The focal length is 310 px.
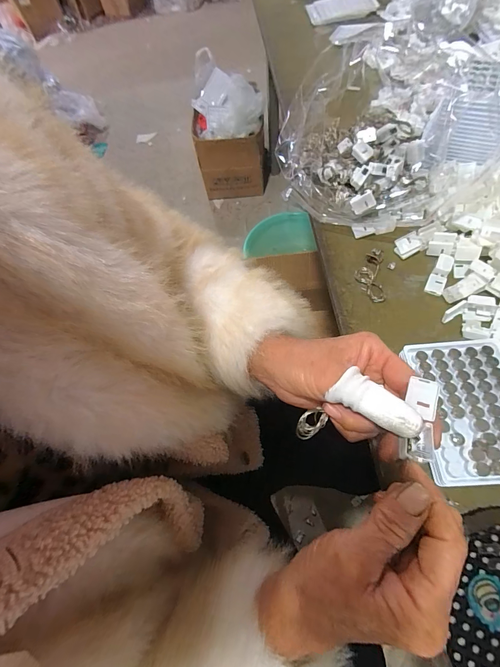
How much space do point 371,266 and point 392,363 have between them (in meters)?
0.202

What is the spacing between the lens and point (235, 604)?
201 mm

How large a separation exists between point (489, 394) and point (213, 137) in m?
1.328

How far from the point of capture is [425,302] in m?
0.362

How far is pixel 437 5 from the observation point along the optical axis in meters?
0.563

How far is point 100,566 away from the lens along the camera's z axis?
0.653ft

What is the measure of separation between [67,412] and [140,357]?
0.182 feet

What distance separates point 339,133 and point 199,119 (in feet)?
3.635

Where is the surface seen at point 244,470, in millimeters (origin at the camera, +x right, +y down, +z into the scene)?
(-8, 180, 404)

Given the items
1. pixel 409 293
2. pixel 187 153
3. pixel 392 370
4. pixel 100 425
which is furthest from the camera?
pixel 187 153

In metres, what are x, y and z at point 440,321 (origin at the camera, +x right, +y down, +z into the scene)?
(0.216, -0.014, 0.348)

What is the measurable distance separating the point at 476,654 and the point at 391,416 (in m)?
0.198

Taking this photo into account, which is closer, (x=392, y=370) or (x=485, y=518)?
(x=392, y=370)

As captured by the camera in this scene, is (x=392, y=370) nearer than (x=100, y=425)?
No

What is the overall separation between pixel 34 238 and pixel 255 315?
0.522 ft

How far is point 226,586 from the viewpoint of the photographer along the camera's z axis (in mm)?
214

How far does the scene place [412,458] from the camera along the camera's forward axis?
0.632 feet

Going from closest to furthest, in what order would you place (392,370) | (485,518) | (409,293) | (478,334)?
1. (392,370)
2. (485,518)
3. (478,334)
4. (409,293)

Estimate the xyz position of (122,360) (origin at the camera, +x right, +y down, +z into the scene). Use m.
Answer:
(-0.083, 0.017, 0.201)

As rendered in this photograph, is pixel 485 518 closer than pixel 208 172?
Yes

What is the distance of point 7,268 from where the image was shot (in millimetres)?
145

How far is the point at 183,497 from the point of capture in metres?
0.240

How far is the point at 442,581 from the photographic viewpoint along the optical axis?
157 mm
